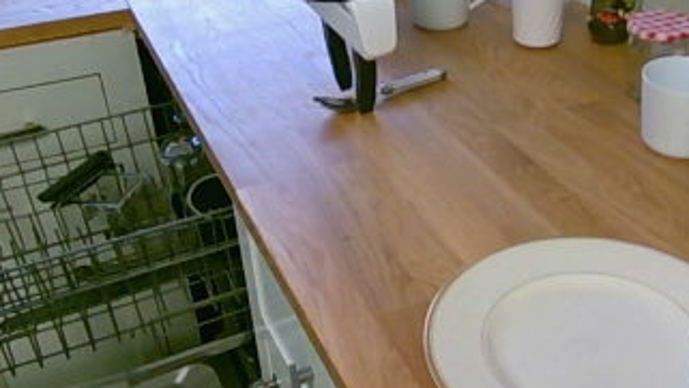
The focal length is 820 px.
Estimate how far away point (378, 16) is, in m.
0.851
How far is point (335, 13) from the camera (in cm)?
91.3
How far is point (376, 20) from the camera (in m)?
0.851
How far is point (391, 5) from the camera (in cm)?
85.3
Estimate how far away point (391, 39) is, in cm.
86.9
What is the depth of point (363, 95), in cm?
94.8
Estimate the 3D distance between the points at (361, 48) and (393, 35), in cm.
3.7
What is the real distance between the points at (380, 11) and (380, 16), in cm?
0.4
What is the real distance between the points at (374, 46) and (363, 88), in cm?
8.9
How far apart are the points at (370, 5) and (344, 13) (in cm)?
5.3
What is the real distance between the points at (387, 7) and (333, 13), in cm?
9.5
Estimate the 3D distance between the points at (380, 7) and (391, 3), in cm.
1.3
